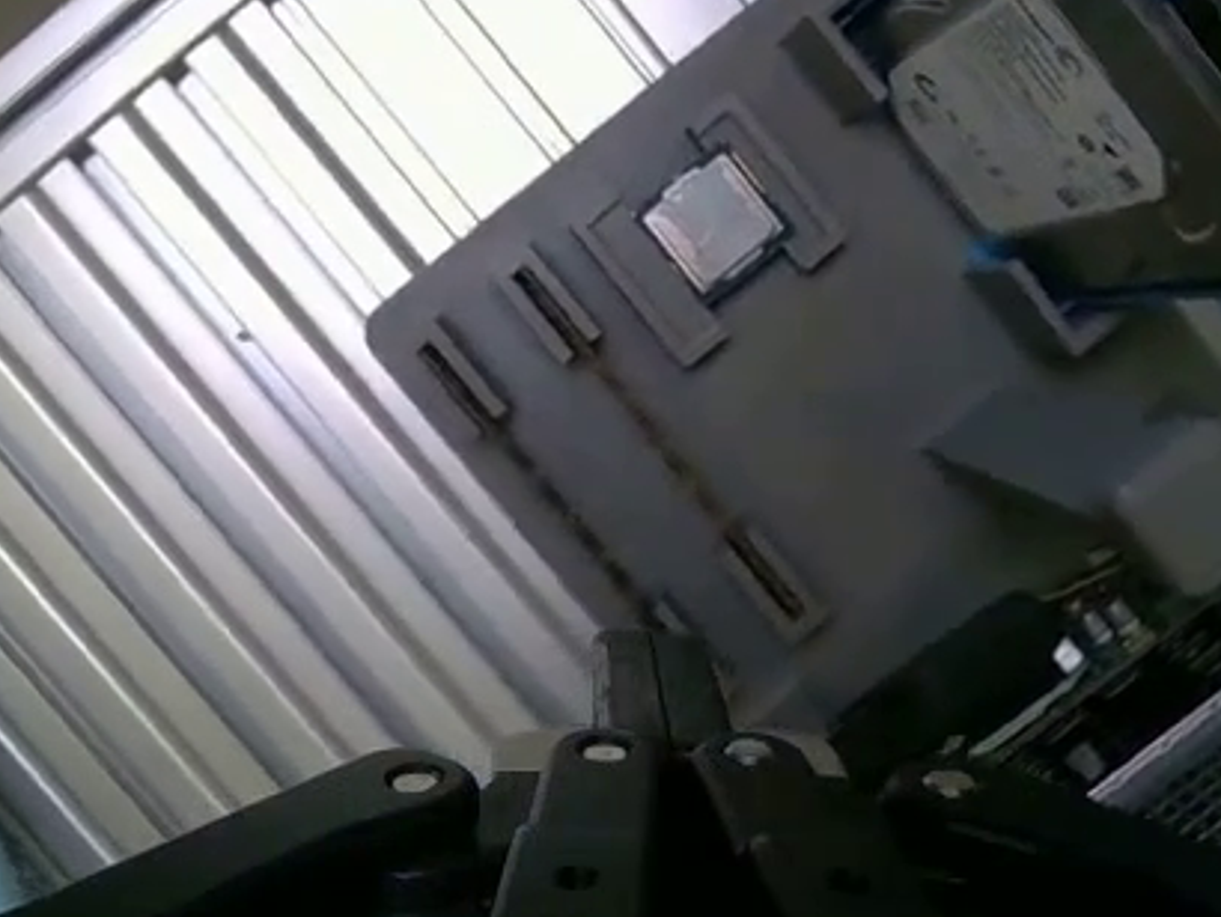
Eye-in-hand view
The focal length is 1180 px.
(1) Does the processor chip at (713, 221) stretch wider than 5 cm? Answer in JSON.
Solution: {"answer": false}
